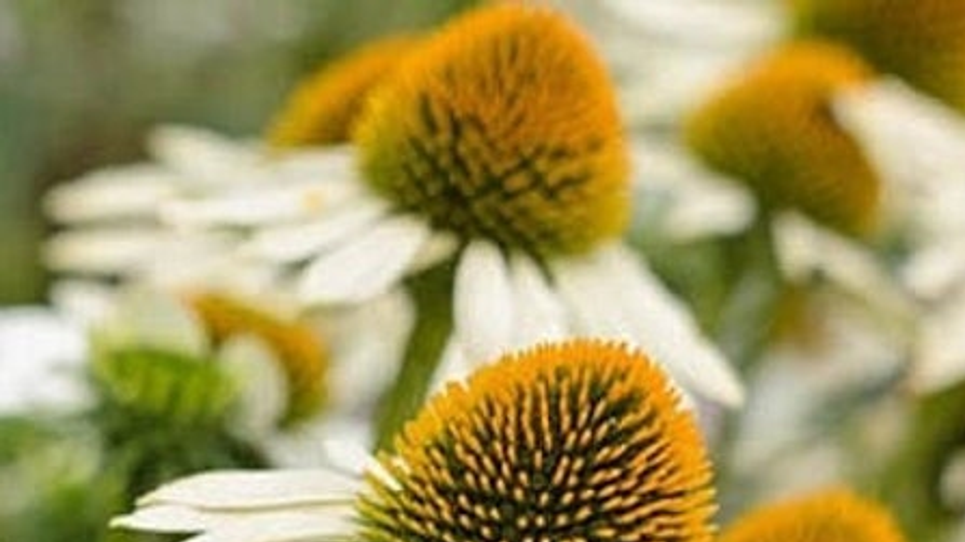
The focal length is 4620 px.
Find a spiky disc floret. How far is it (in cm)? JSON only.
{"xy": [553, 506], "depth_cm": 48.8}
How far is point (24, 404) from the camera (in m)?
0.611
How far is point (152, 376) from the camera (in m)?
0.612
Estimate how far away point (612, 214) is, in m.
0.588
